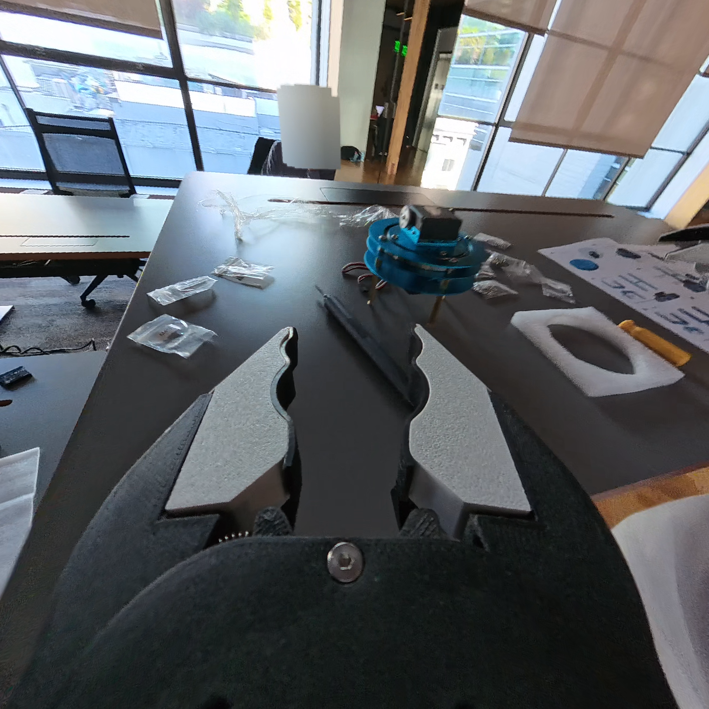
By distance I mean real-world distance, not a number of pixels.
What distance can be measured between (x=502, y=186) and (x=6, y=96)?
16.765ft

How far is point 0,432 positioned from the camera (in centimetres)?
64.3

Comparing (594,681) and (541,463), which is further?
(541,463)

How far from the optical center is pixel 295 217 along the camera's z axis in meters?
0.507

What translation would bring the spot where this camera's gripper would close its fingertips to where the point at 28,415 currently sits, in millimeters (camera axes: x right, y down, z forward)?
(-746, 153, 528)

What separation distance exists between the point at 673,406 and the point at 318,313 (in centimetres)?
34.9

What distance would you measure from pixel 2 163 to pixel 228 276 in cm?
405.1

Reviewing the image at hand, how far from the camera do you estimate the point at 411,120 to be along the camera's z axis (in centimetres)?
328.6

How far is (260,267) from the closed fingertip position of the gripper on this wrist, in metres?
0.254

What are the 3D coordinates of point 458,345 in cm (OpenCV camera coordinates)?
(10.6, -0.9, 30.3)

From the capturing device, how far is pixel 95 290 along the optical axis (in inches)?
85.11

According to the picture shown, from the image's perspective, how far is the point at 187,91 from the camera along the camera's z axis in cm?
261.6

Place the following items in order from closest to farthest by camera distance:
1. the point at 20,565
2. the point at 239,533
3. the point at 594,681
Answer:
the point at 594,681
the point at 239,533
the point at 20,565

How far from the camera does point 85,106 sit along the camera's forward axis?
99.42 inches

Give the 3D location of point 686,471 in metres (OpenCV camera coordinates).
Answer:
(0.254, 0.089, 0.227)

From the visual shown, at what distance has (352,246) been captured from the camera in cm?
44.9

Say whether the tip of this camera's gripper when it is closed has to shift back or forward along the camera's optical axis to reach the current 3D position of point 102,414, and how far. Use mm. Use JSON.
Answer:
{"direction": "forward", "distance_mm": 45}

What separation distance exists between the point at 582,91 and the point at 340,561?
5.108m

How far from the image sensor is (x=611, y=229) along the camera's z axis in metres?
0.715

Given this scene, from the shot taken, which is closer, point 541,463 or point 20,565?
point 541,463

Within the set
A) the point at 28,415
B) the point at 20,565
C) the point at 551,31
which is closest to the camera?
the point at 20,565

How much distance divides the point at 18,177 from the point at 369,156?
10.913 ft

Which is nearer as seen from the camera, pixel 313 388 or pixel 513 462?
pixel 513 462

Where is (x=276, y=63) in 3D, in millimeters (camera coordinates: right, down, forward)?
(-709, -2629, 2689)

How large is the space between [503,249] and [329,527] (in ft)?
1.736

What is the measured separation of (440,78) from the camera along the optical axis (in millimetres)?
3119

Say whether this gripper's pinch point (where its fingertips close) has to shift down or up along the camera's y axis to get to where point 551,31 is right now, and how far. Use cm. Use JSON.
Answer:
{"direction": "up", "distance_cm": 312.1}
